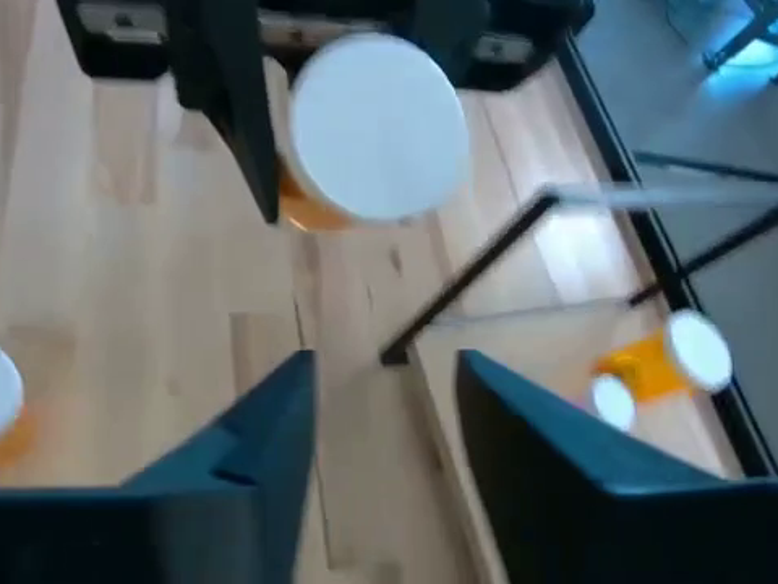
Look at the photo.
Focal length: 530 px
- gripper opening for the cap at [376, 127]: 1.7 inches
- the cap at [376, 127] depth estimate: 5.0 inches
